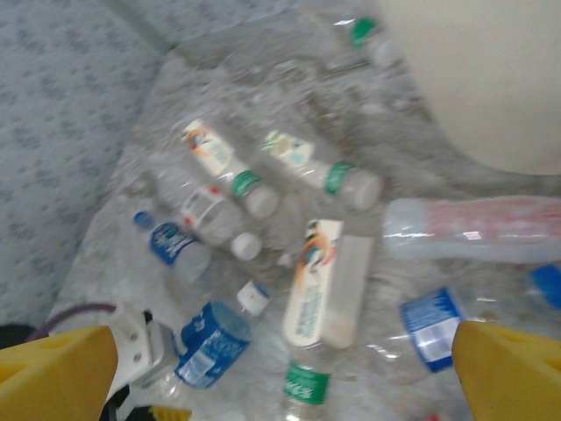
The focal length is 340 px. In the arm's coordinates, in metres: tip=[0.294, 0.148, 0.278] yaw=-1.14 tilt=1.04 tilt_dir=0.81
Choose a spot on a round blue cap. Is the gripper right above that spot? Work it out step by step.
Round blue cap: at (546, 276)
Going straight down, the gripper lands at: (438, 369)
Gap right in the picture ~ 0.084 m
Gap up in the picture ~ 0.057 m
Picture right, in the arm's axes = (cos(yaw), sin(yaw)) = (cos(-1.14), sin(-1.14)) = (0.418, -0.909)
Picture up, in the arm's axes = (-sin(yaw), cos(yaw)) = (0.909, 0.418)
Move = gap right * picture right + gap up * picture up = 0.084 * (0.418, -0.909) + 0.057 * (0.909, 0.418) = (0.087, -0.053) m
New position = tip + move = (0.294, 0.148) + (0.087, -0.053) = (0.381, 0.095) m
Distance to move = sqrt(0.087**2 + (-0.053)**2) = 0.102 m
Lined up (within 0.02 m)? 0.102 >= 0.02, so no
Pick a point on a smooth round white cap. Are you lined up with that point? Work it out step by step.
Smooth round white cap: at (246, 246)
Going straight down, the gripper lands at: (438, 369)
Gap right in the picture ~ -0.189 m
Gap up in the picture ~ 0.145 m
Picture right, in the arm's axes = (cos(yaw), sin(yaw)) = (cos(-1.14), sin(-1.14)) = (0.418, -0.909)
Picture up, in the arm's axes = (-sin(yaw), cos(yaw)) = (0.909, 0.418)
Move = gap right * picture right + gap up * picture up = -0.189 * (0.418, -0.909) + 0.145 * (0.909, 0.418) = (0.053, 0.232) m
New position = tip + move = (0.294, 0.148) + (0.053, 0.232) = (0.347, 0.380) m
Distance to move = sqrt(0.053**2 + 0.232**2) = 0.238 m
Lined up (within 0.02 m)? 0.238 >= 0.02, so no
